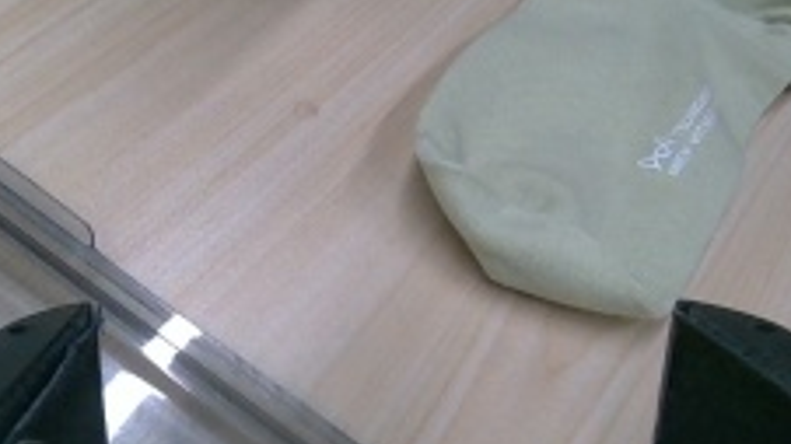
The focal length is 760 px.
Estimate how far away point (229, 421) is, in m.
0.137
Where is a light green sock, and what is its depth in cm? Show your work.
Pixel: (593, 110)
Edges: (508, 16), (739, 169)
Apparent size = sqrt((739 - 508)^2 + (169 - 16)^2) = 277 px
Physical size ≈ 7.5 cm
Distance from the camera = focal length * physical size / apparent size = 760 * 7.5 / 277 = 20.6 cm
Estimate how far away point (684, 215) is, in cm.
18.8
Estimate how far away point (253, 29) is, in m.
0.192
